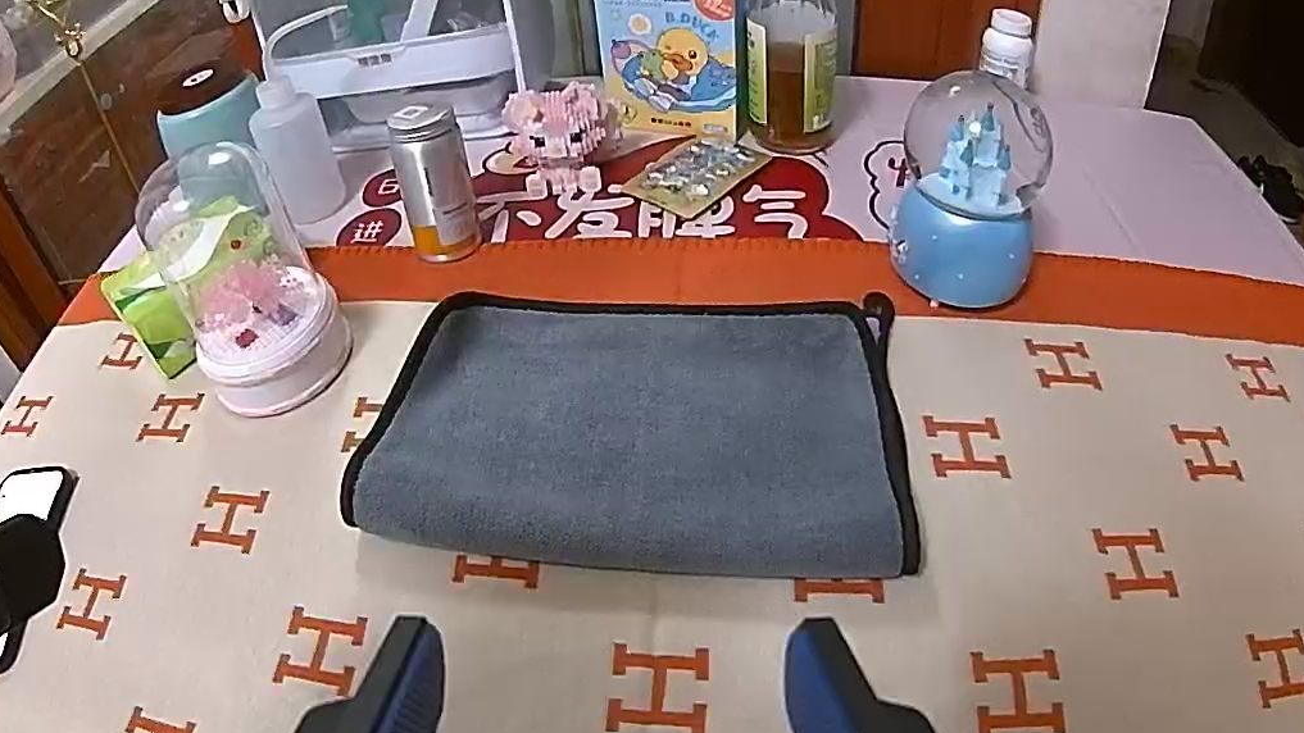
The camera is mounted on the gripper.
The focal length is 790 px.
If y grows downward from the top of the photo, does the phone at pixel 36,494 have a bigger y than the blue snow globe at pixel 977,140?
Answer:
yes
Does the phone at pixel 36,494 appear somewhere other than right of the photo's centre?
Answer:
yes
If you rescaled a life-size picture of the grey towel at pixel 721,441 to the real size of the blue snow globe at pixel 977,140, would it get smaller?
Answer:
yes
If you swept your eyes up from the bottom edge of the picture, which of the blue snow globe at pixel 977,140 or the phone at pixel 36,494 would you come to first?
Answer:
the phone
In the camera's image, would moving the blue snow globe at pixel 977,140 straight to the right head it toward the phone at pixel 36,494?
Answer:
no
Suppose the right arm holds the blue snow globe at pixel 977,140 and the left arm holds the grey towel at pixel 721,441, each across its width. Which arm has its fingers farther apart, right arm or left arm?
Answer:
left arm
